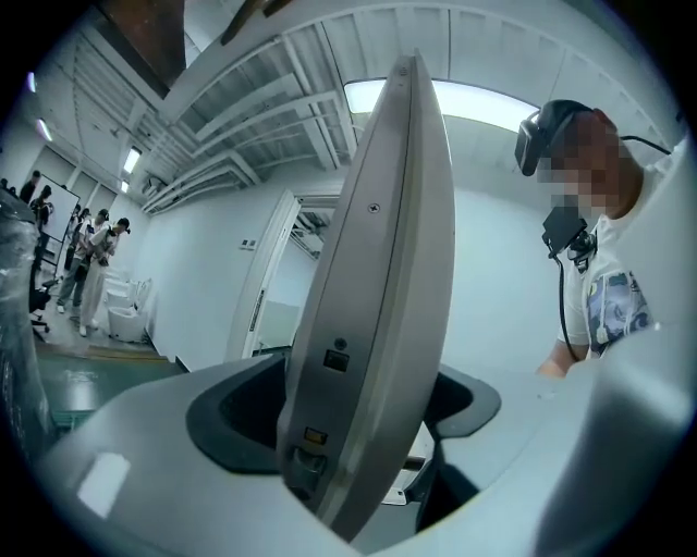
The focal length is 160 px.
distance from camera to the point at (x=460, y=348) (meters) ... 0.741
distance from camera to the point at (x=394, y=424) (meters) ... 0.063
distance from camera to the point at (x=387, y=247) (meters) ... 0.093
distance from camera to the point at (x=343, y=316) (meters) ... 0.087
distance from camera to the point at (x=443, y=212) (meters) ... 0.088
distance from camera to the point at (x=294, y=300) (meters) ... 2.611
